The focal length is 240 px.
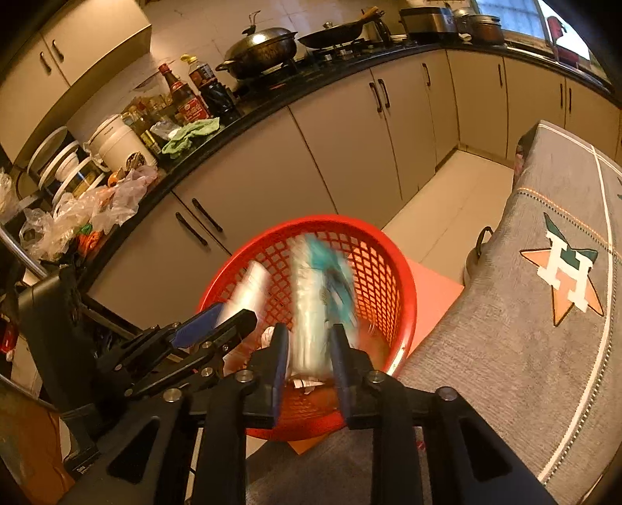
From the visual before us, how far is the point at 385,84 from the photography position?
0.689 m

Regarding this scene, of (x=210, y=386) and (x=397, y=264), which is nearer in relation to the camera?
(x=210, y=386)

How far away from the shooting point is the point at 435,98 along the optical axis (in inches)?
34.62

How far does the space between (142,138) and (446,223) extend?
1329 mm

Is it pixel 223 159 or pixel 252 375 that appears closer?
pixel 252 375

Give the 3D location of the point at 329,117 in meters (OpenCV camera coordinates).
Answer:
(0.072, -0.481, 0.653)

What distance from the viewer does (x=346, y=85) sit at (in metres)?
0.616

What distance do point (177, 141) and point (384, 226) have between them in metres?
0.984

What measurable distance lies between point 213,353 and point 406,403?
113 millimetres

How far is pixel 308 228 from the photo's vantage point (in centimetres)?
25.0

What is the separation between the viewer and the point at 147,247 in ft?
1.741

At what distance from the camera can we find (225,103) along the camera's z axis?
24.72 inches

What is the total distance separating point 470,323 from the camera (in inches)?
5.03

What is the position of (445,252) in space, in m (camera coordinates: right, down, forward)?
(0.621, -0.069, 0.940)

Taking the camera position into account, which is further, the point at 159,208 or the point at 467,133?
the point at 467,133

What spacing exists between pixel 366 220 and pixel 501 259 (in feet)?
2.988

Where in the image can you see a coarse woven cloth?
[505, 349]

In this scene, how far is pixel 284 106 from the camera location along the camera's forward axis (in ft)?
1.830
